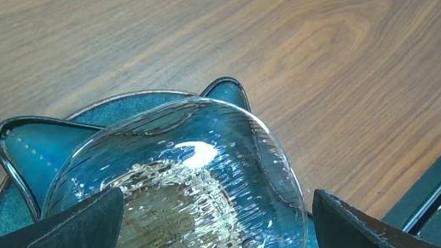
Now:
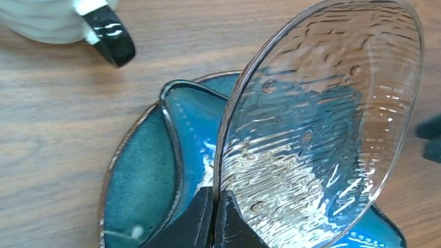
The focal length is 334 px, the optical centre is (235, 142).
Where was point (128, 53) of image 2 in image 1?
out of view
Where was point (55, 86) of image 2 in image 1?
out of view
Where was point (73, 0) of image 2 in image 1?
out of view
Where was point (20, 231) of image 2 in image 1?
out of view
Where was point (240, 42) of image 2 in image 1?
[93, 72]
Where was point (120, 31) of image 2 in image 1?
out of view
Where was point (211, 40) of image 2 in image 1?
[58, 85]
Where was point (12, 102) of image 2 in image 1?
out of view
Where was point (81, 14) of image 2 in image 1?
out of view
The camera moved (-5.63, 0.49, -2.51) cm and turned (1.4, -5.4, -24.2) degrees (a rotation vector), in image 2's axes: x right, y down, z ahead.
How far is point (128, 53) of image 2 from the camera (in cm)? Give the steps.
Same point in image 1: out of view, so can't triangulate
Depth by eye ≈ 18.1 cm
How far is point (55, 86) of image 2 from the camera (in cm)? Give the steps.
Same point in image 1: out of view, so can't triangulate
Depth by eye ≈ 22.7 cm
